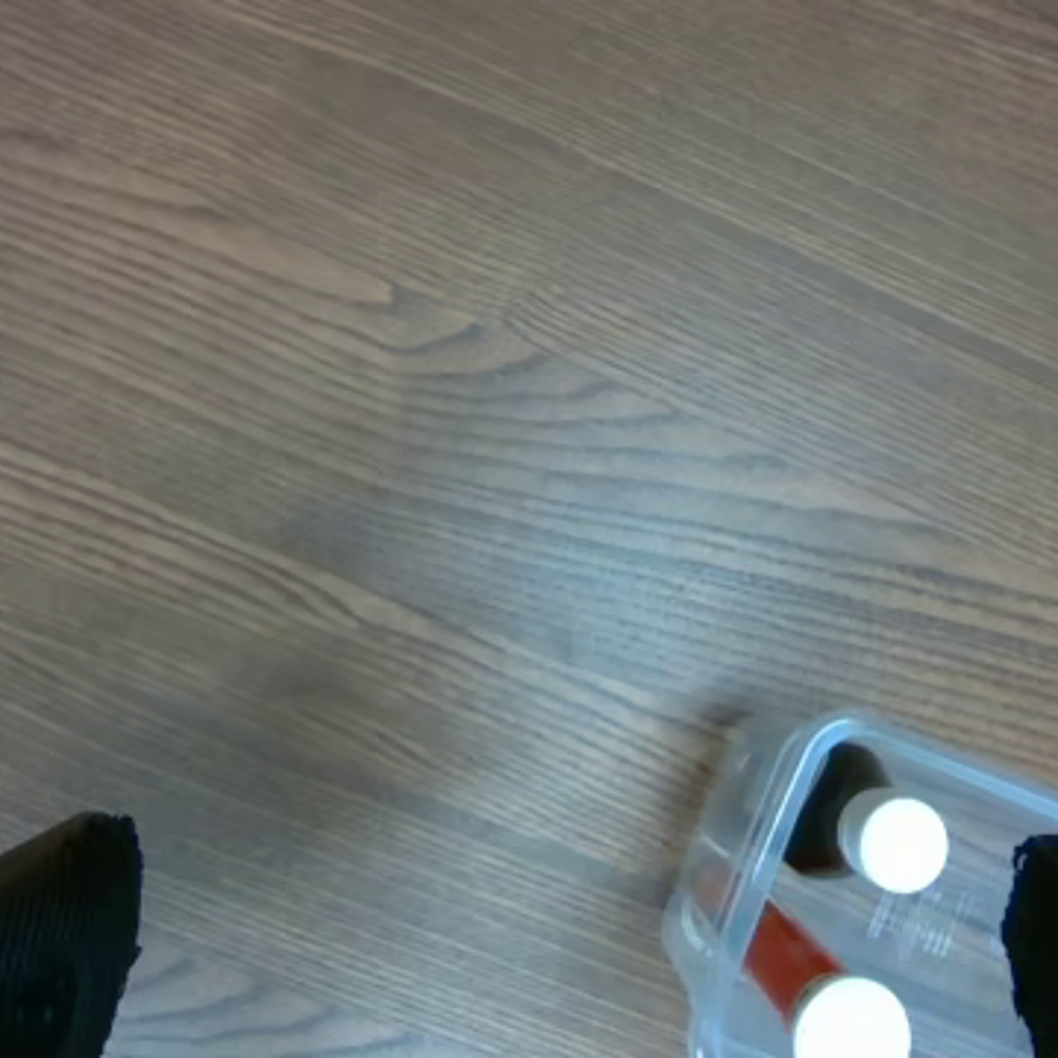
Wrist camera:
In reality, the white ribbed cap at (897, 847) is 3.5 cm wide.
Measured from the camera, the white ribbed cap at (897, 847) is 30.2 cm away.
